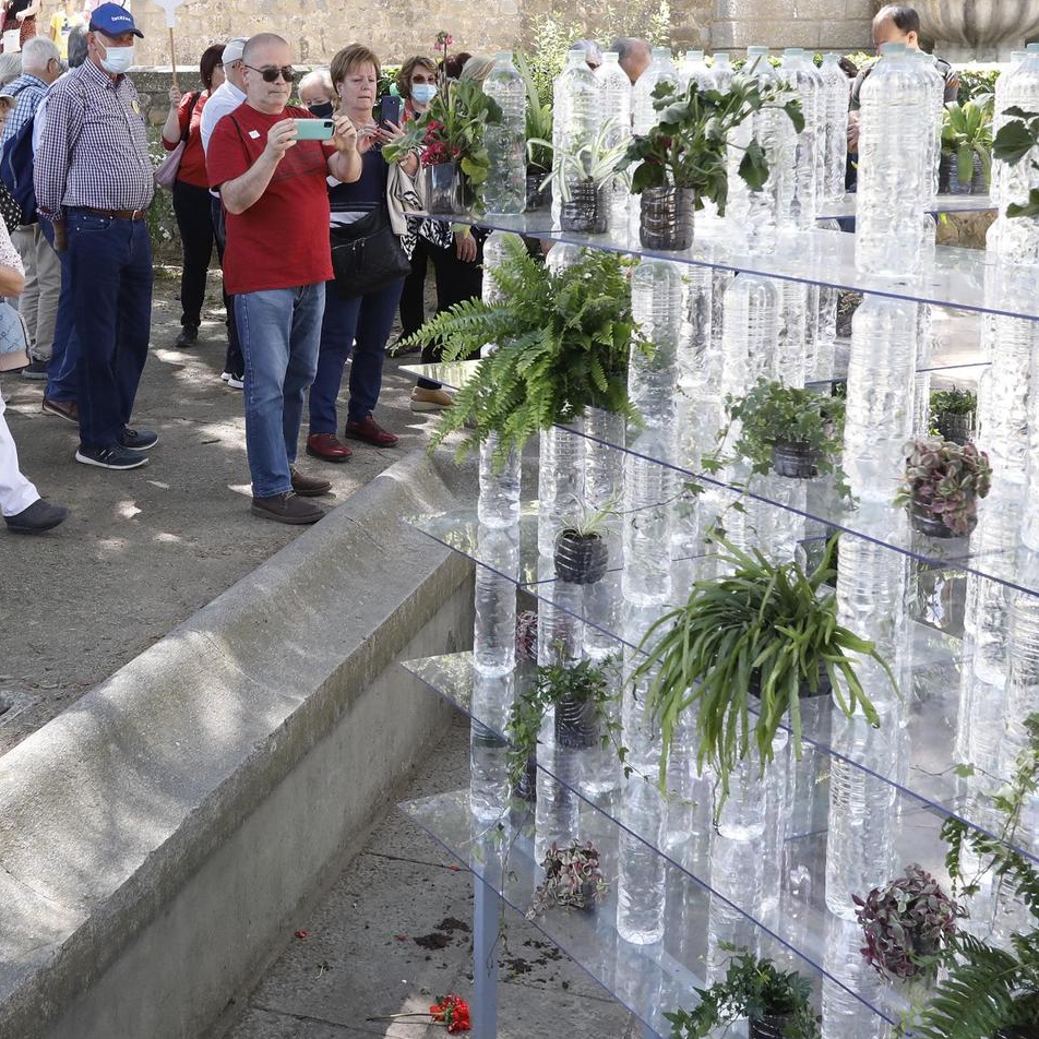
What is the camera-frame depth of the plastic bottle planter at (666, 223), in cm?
374.6
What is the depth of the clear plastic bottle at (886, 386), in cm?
340.4
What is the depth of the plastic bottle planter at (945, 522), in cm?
311.5
